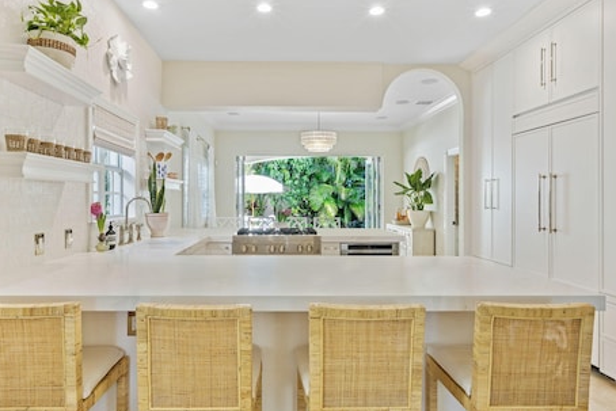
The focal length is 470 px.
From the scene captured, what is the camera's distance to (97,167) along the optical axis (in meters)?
2.38

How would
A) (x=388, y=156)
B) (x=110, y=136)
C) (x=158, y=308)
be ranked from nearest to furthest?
(x=158, y=308) → (x=110, y=136) → (x=388, y=156)

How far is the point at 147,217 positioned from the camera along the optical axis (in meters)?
3.67

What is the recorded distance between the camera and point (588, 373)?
148 cm

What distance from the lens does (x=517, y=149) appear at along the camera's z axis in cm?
425

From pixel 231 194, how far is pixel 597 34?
21.3ft

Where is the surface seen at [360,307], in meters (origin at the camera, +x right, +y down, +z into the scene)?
(0.15, 0.29, 1.37)

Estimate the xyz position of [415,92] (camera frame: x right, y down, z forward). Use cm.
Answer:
(135, -143, 611)

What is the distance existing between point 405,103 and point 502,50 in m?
2.38

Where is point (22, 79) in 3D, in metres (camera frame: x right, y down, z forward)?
(-1.21, -0.53, 1.89)

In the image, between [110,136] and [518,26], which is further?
[518,26]

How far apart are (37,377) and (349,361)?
930mm

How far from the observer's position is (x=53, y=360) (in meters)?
1.35

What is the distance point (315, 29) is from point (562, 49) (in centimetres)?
183

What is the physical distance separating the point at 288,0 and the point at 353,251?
230cm

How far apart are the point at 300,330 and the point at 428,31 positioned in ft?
10.1

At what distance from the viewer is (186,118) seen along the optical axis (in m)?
6.14

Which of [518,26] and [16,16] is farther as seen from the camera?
[518,26]

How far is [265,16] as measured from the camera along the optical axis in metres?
3.58

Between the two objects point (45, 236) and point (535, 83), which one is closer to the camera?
point (45, 236)

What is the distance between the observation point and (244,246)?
4409 millimetres

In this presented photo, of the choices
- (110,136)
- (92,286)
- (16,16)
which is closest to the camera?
(92,286)

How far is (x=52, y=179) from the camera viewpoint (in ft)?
6.37
